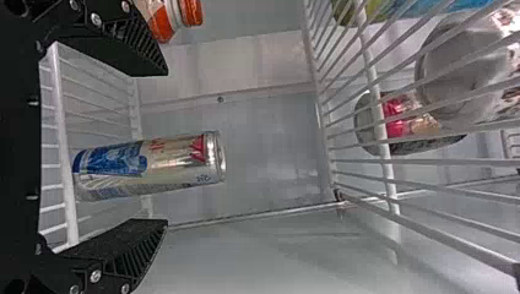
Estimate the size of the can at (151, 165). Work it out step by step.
Actual size ≈ 13.6 cm
Edge pixels: (72, 176), (223, 156)
Size in the image = √((223 − 72)² + (176 − 156)²) = 152 px
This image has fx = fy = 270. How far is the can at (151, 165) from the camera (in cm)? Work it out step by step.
Distance = focal length × actual size / size in the image = 270 × 13.6 / 152 = 24.2 cm
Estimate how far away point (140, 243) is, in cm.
14.1
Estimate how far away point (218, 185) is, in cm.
41.1
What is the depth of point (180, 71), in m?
0.409
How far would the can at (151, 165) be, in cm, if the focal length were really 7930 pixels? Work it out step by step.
Distance = focal length × actual size / size in the image = 7930 × 13.6 / 152 = 709.5 cm
